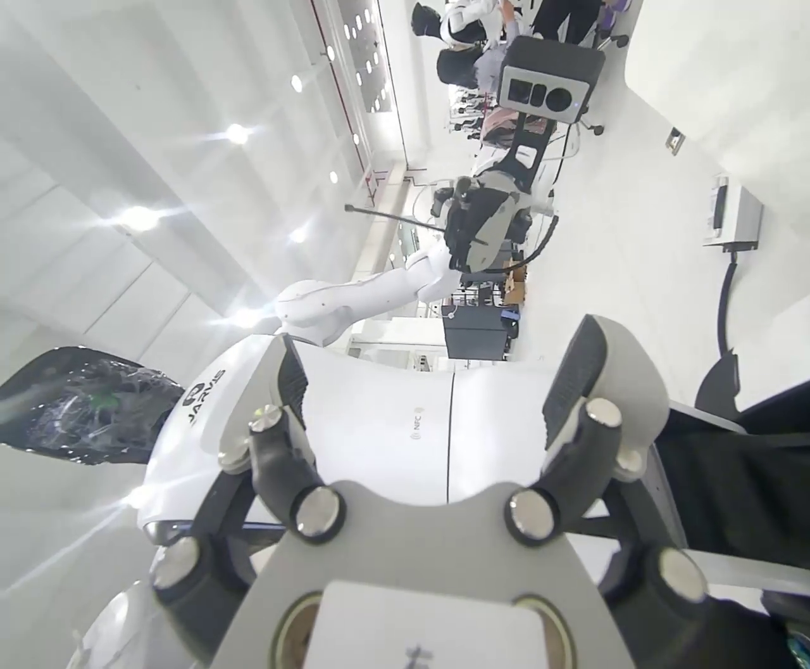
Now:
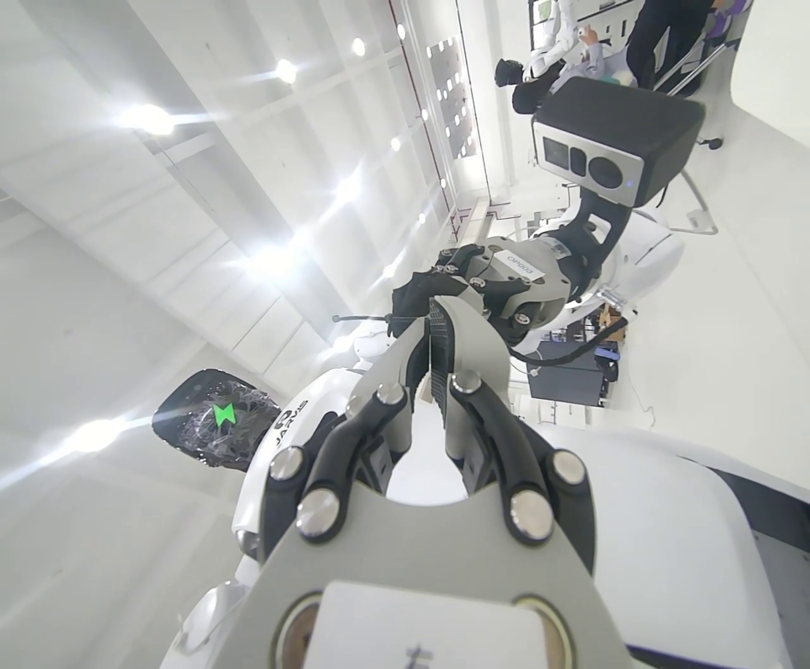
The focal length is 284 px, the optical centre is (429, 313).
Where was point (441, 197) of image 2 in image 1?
[354, 155]
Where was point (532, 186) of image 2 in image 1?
[447, 154]
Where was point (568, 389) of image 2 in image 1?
[479, 347]
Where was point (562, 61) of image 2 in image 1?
[479, 22]
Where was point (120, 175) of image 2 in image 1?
out of view
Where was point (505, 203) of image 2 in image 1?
[422, 168]
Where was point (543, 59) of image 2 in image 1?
[462, 14]
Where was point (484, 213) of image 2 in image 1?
[401, 177]
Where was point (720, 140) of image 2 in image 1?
[602, 128]
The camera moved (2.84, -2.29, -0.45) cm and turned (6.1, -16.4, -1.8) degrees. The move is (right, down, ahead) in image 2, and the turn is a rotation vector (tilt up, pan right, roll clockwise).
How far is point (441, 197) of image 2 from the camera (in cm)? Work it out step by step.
Match in image 1: (354, 155)
Lens distortion: small
With the camera's turn undone = (354, 155) rotated by (-6.1, 16.4, 1.8) degrees = (443, 196)
Disparity in x = 443 - 441 = 2 px, too small to triangulate
Depth by eye ≈ 632.3 cm
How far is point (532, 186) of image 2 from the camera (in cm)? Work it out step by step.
Match in image 1: (447, 154)
Lens distortion: small
With the camera's turn undone = (447, 154) rotated by (-6.1, 16.4, 1.8) degrees = (534, 185)
Disparity in x = 534 - 532 = 2 px, too small to triangulate
Depth by eye ≈ 618.8 cm
